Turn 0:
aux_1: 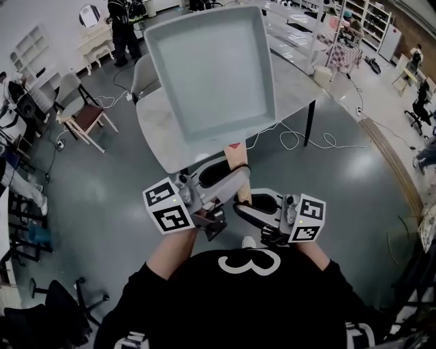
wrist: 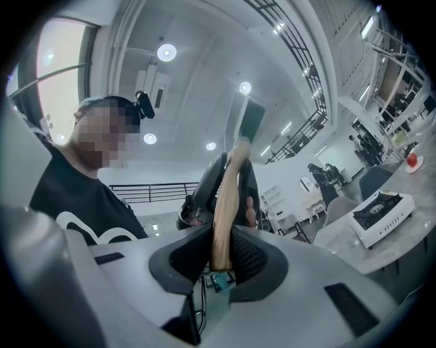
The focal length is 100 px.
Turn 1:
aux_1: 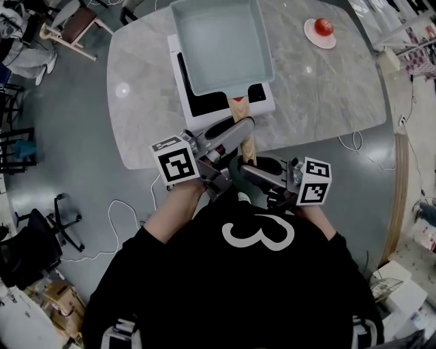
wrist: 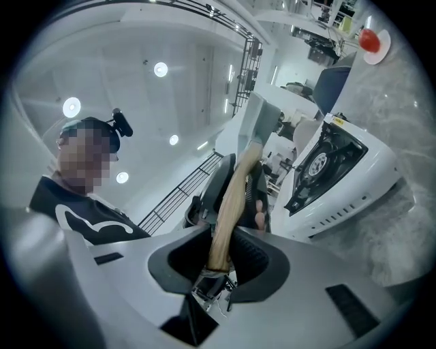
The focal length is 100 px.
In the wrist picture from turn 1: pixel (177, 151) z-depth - 5.69 m
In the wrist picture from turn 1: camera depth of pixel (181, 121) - 5.08 m
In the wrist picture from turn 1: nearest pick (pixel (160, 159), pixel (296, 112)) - Pixel (296, 112)
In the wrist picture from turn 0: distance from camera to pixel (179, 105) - 3.69 m
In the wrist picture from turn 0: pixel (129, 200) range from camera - 2.85 m
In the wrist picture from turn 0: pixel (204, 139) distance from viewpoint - 5.38 m
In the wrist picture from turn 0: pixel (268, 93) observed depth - 4.16 m
